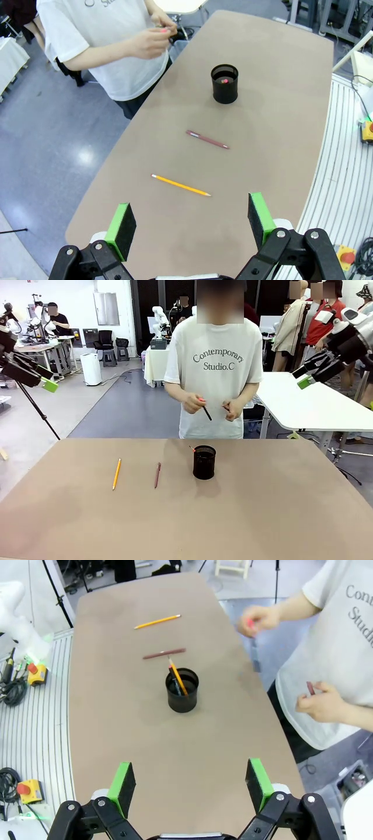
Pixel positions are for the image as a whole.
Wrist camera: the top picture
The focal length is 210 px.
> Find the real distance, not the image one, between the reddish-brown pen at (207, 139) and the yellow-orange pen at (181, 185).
15.8 cm.
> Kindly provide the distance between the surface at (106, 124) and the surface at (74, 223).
149.5 cm.
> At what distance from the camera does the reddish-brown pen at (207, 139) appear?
62.8 cm.
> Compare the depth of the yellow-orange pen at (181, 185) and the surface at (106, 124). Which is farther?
The surface at (106, 124).
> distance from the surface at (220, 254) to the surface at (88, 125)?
192.4 cm.
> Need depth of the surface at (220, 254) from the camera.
48.7 cm.
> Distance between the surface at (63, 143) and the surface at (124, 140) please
168.2 cm.
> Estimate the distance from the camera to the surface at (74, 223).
58.6 cm.
